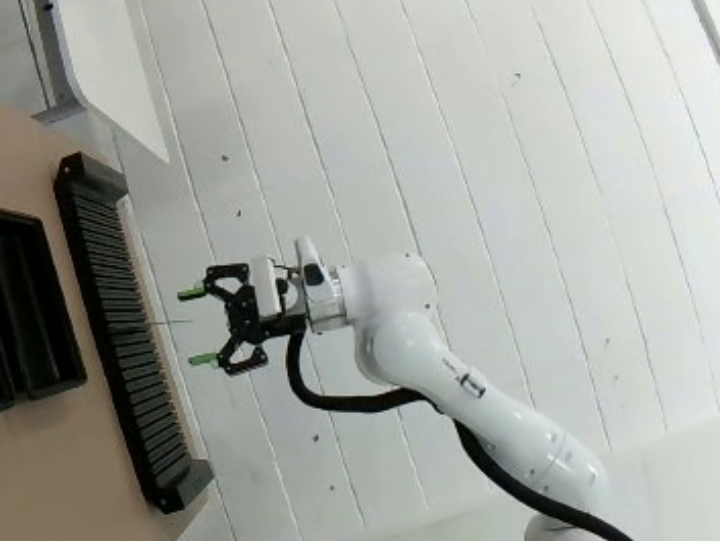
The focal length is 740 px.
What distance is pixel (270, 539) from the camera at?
approximately 2.03 metres
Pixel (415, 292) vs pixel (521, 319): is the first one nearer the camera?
yes
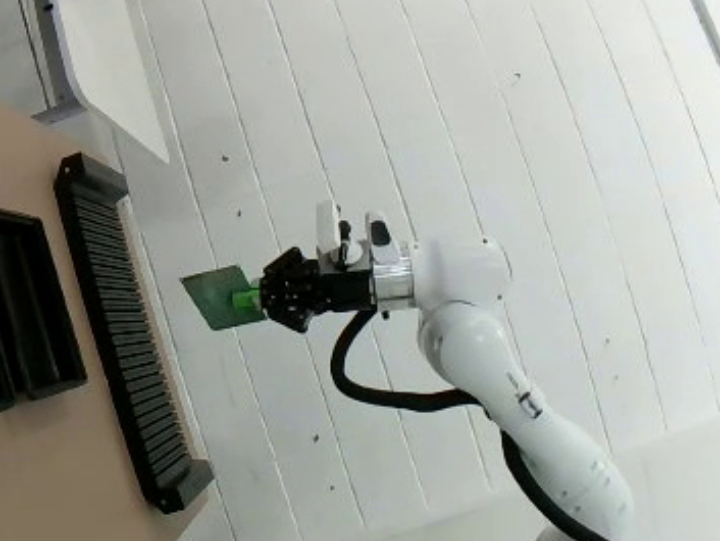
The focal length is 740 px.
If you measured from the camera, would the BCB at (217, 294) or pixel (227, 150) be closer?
the BCB at (217, 294)
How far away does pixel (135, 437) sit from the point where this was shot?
approximately 0.87 metres
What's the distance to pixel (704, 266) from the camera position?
approximately 2.07 metres
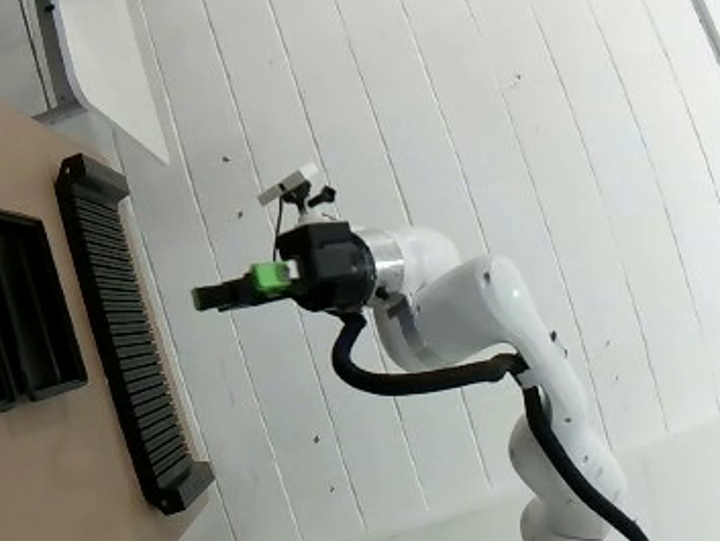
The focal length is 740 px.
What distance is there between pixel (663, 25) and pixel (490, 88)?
approximately 0.63 metres
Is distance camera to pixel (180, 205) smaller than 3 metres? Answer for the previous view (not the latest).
yes
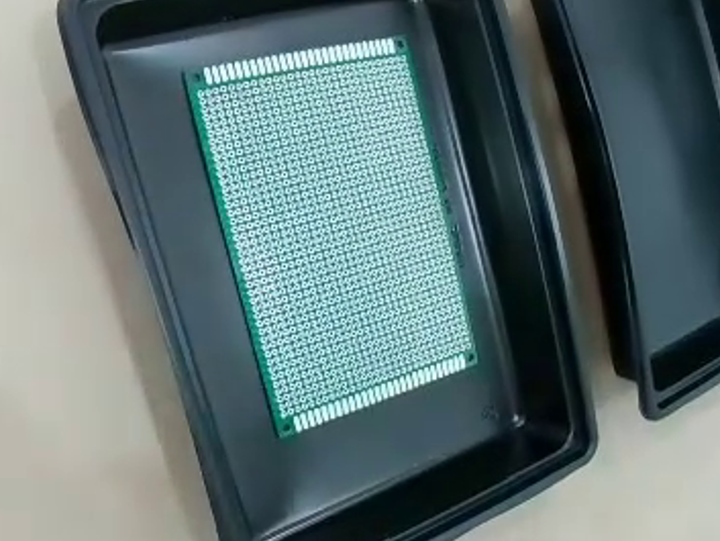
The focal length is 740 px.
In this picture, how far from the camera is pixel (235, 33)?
approximately 0.22 metres
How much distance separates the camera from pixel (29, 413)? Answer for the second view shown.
approximately 0.64 metres
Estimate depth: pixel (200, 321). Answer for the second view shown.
approximately 2.08 metres
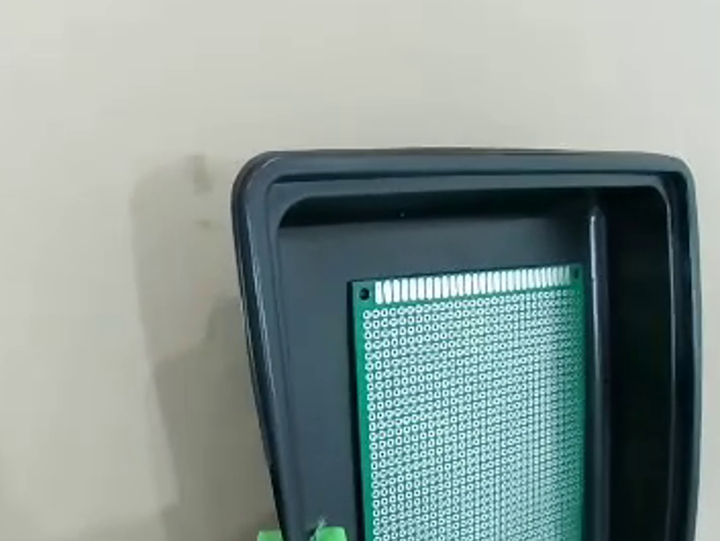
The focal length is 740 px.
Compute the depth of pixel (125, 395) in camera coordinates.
approximately 0.16 metres
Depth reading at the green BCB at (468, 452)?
approximately 0.17 metres
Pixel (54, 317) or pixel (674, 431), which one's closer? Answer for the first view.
pixel (54, 317)
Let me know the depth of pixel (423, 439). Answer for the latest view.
approximately 0.17 metres
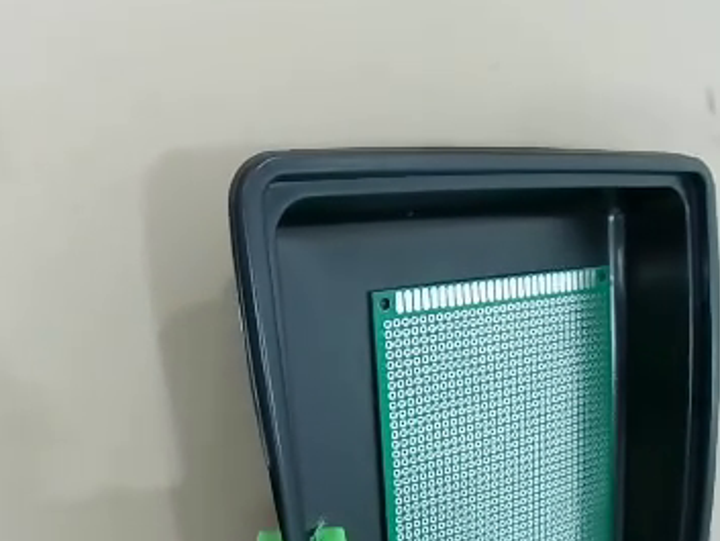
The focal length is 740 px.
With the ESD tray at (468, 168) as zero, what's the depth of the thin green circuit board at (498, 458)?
approximately 0.03 metres
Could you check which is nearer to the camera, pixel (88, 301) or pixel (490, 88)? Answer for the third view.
pixel (88, 301)
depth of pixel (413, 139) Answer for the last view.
approximately 0.18 metres
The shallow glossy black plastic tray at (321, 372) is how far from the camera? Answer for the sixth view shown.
approximately 0.15 metres
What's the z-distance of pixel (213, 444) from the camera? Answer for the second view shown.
approximately 2.06 metres
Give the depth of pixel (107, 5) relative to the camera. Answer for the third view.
approximately 1.49 metres
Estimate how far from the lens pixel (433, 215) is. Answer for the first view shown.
approximately 2.08 metres
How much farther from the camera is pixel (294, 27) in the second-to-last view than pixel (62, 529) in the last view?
0.03 metres
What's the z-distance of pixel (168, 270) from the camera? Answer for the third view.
approximately 2.10 metres
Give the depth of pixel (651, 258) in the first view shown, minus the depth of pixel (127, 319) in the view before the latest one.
1.91 metres
